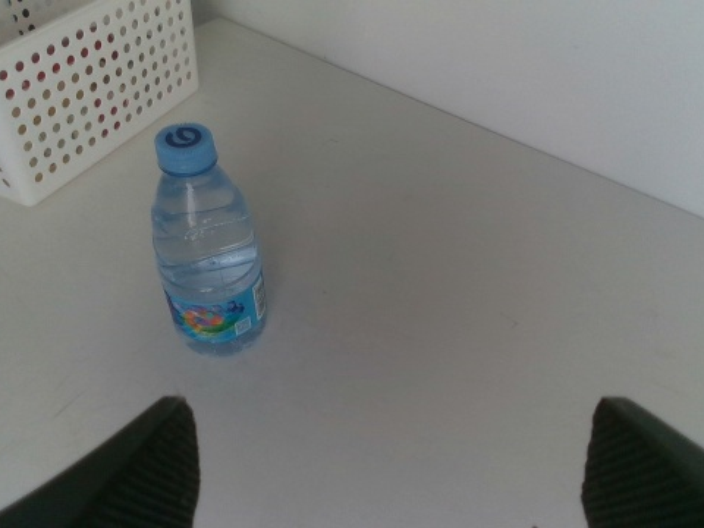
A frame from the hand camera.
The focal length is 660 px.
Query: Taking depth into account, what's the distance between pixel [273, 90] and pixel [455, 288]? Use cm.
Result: 35.4 centimeters
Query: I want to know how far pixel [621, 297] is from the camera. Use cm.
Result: 51.3 centimeters
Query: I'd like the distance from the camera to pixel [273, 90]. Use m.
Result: 0.744 meters
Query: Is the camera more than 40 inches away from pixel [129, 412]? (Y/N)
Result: N
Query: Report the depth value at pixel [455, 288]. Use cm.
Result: 51.7 centimeters
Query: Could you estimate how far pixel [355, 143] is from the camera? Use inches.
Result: 26.3 inches
